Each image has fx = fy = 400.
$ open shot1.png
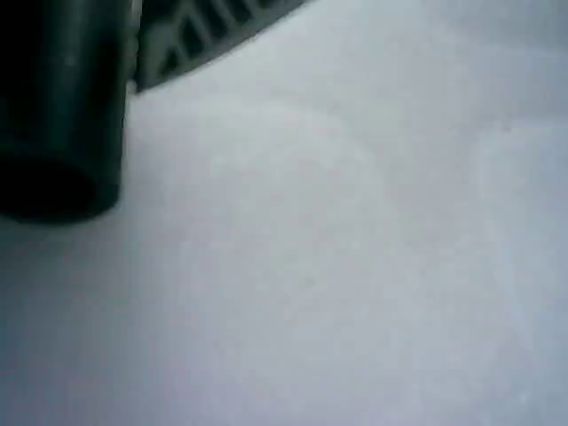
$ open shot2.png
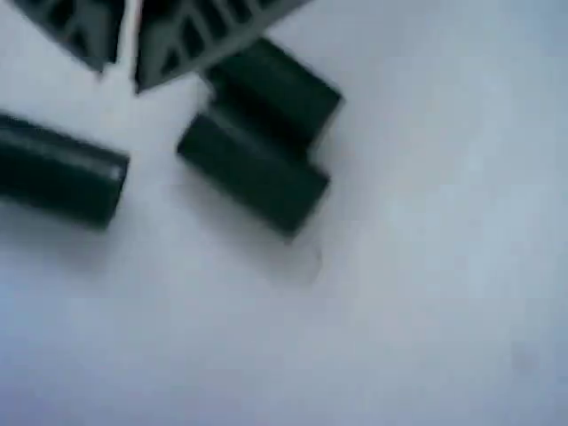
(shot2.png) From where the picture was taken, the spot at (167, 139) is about 223 mm away.
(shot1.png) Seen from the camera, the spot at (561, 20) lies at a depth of 121 mm.
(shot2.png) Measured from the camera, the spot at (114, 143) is 223 mm away.
